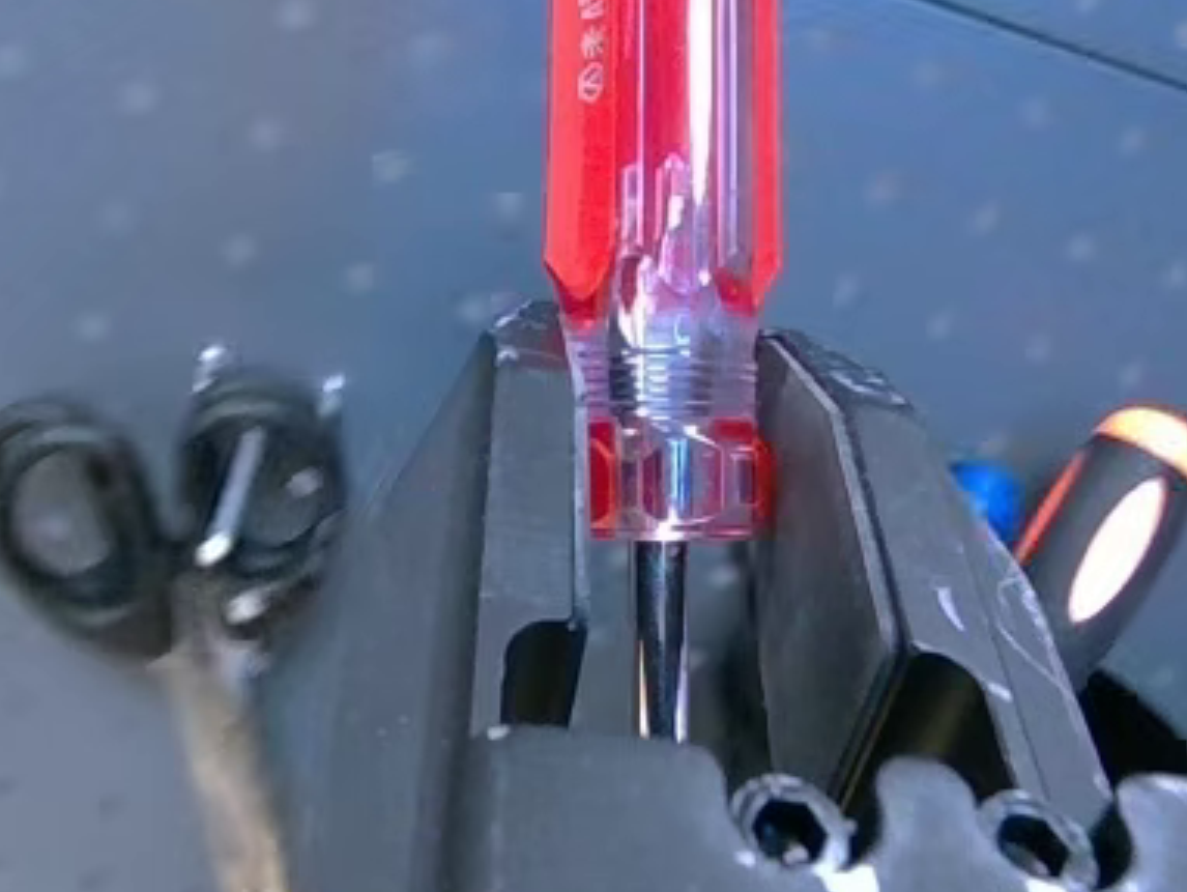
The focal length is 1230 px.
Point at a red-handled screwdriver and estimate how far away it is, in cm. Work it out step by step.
Pixel: (657, 76)
Endpoints: (548, 197), (778, 197)
Size in pixels = 778 - 548 = 230 px
Actual size ≈ 2.2 cm
Depth = focal length * actual size / size in pixels = 1230 * 2.2 / 230 = 11.8 cm
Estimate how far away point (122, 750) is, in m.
0.287
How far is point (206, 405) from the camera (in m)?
0.253
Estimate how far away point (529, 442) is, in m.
0.096
